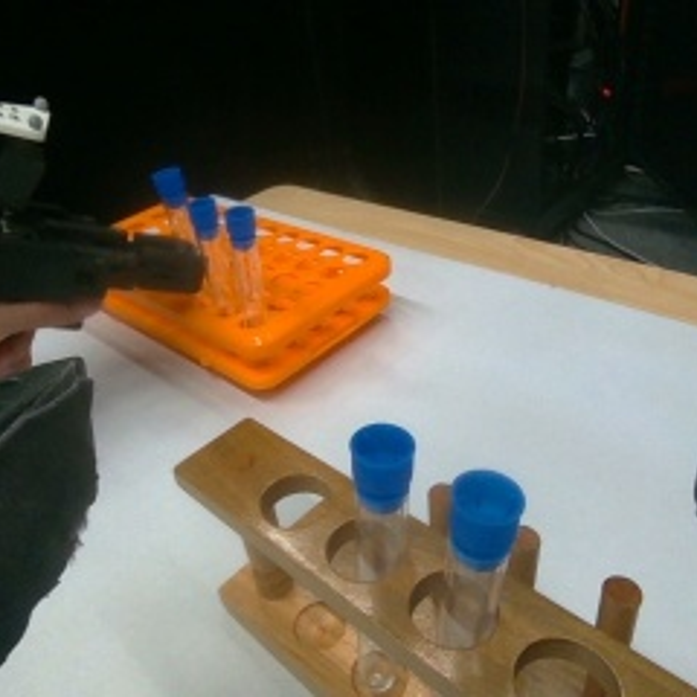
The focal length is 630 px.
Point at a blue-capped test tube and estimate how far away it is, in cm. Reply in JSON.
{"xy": [486, 498], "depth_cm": 14.1}
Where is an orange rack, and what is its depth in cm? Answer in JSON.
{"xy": [323, 274], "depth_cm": 40.8}
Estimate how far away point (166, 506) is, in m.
0.321
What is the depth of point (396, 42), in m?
1.527
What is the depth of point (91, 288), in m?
0.327
